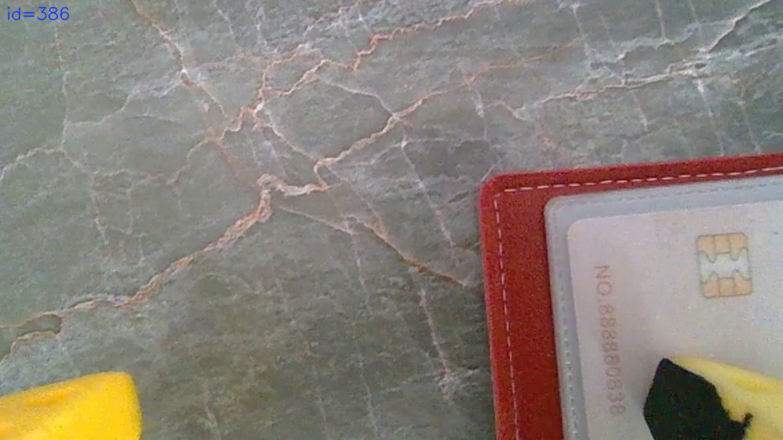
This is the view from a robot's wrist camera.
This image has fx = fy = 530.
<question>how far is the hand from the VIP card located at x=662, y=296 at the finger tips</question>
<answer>5.1 cm</answer>
